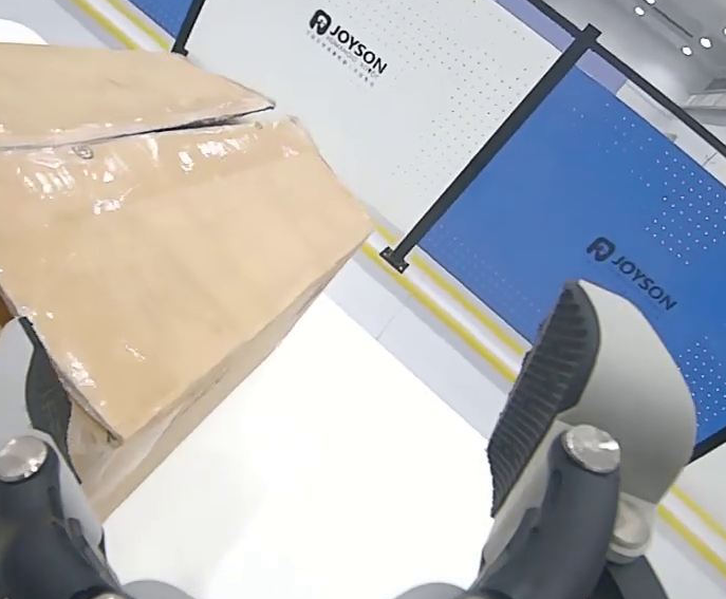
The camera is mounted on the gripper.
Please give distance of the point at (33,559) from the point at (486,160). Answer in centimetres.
213.7 centimetres.
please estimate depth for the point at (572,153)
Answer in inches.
76.8 inches.
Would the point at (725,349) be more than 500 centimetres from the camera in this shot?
No.
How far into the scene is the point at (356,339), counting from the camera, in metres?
0.586 metres.
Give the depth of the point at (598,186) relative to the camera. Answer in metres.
1.963 metres.
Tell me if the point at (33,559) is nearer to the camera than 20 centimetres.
Yes.
